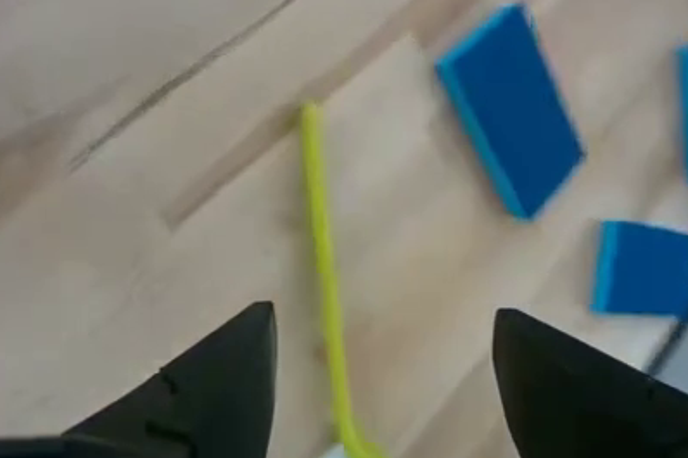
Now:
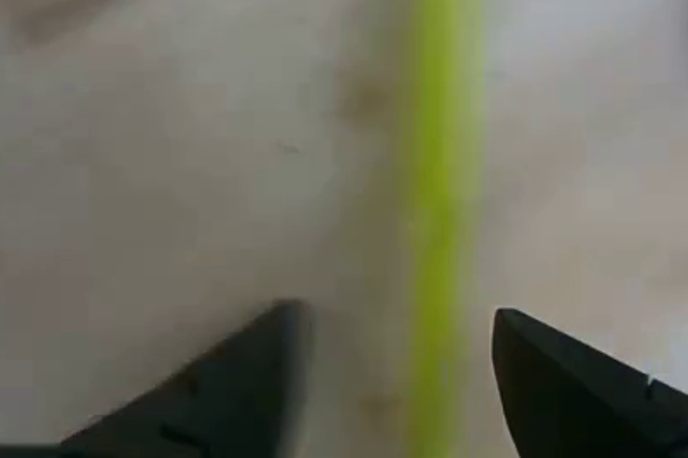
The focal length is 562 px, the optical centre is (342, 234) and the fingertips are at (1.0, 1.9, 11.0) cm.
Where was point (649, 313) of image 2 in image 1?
[451, 288]
